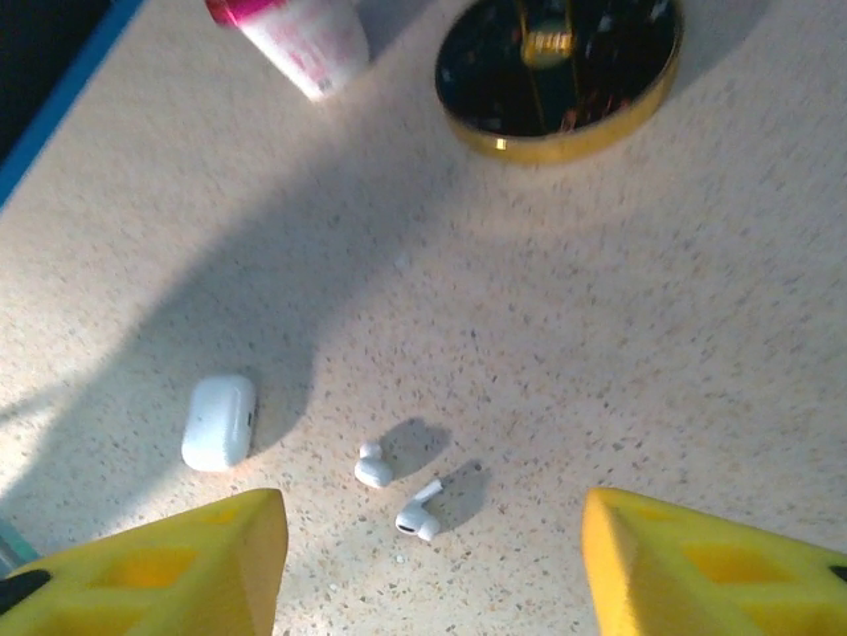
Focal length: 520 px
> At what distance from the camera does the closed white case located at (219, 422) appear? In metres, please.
0.313
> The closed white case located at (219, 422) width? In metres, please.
0.043
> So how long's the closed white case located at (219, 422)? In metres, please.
0.060
